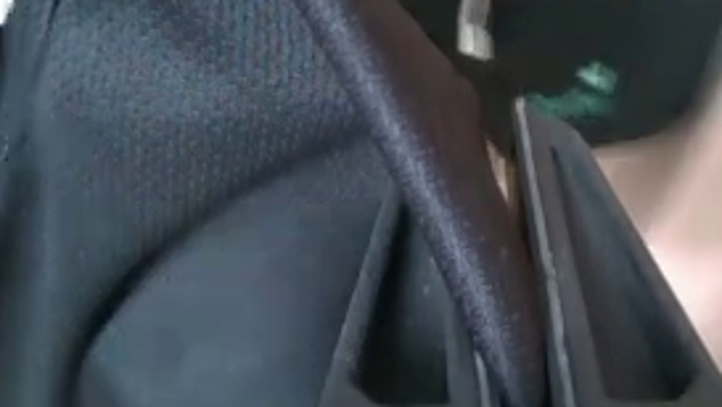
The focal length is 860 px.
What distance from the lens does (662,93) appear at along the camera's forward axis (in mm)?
763

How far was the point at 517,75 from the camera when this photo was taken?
675 millimetres

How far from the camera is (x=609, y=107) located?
76.6cm

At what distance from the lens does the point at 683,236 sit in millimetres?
916

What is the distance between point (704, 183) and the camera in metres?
0.843

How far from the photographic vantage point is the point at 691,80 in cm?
75.1

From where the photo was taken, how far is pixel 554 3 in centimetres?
60.6

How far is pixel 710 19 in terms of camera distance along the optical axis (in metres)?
0.687

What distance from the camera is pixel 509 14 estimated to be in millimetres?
608
